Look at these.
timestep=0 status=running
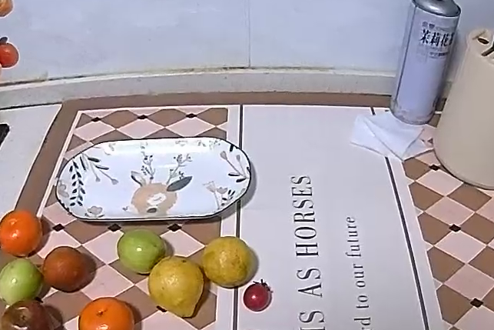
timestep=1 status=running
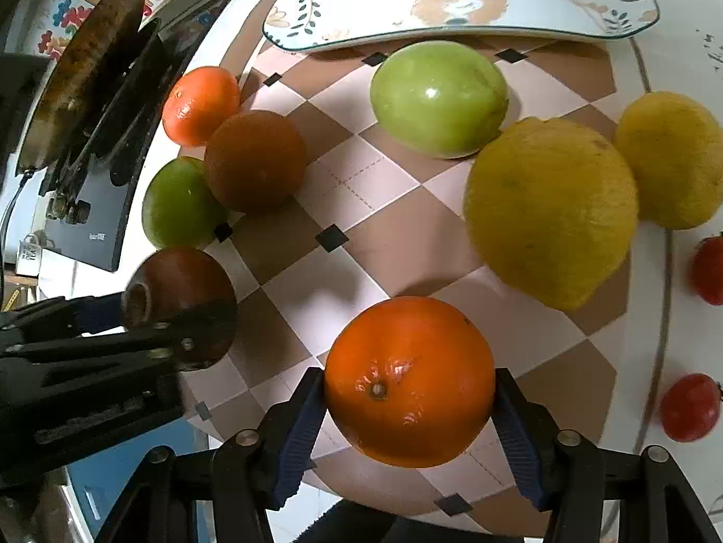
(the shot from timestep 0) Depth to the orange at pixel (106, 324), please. 488 millimetres, roughly.
